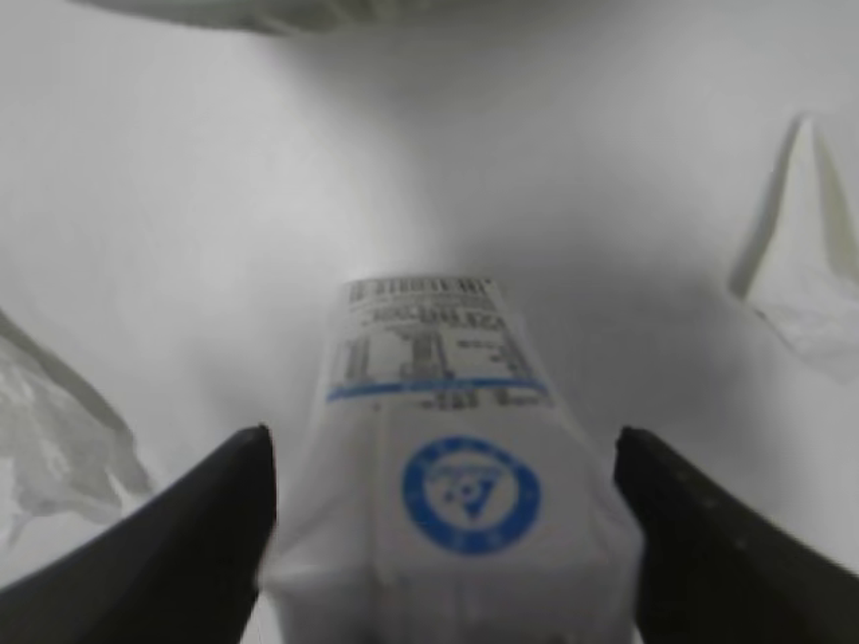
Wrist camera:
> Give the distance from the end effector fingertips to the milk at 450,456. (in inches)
1.9 inches
